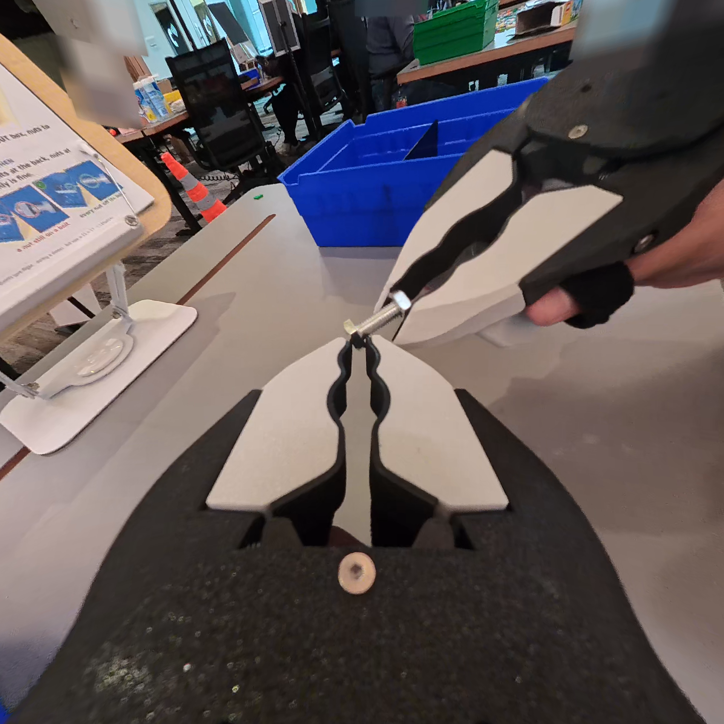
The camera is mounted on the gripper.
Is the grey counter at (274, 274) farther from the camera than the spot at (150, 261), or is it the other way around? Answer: the spot at (150, 261)
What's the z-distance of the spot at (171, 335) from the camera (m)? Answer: 0.392 metres
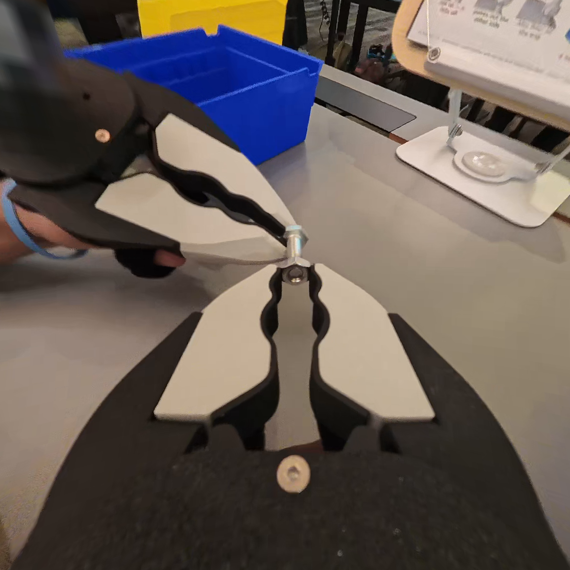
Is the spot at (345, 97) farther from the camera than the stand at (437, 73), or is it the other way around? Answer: the spot at (345, 97)
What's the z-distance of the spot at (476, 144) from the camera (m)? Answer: 0.434 metres
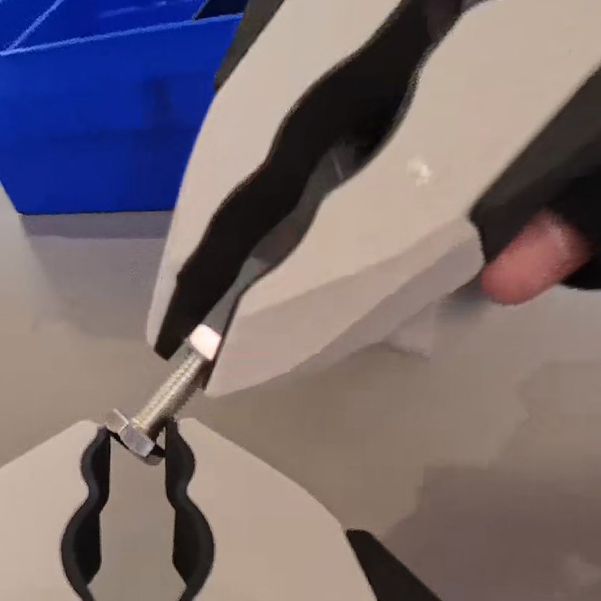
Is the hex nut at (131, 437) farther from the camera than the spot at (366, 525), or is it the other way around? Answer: the spot at (366, 525)
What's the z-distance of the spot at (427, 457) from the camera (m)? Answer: 0.248 metres
